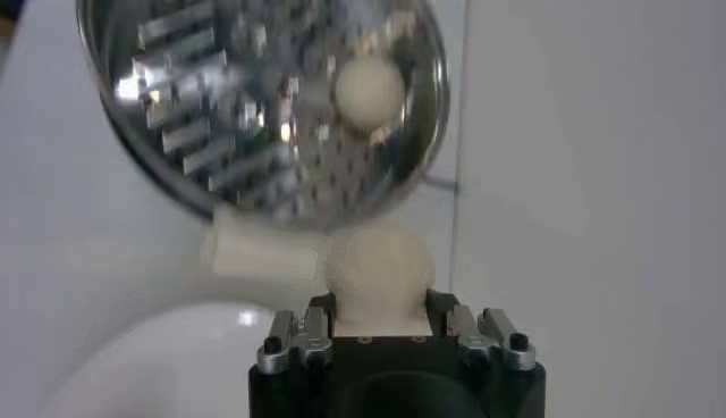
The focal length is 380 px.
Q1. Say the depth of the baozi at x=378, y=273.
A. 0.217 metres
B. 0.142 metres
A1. A.

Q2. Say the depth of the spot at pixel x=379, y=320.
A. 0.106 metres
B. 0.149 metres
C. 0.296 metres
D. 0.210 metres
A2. D.

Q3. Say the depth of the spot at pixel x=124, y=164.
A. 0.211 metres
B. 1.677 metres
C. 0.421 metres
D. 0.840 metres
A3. C.

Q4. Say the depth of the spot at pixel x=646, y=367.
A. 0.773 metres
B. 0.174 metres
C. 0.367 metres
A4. C.

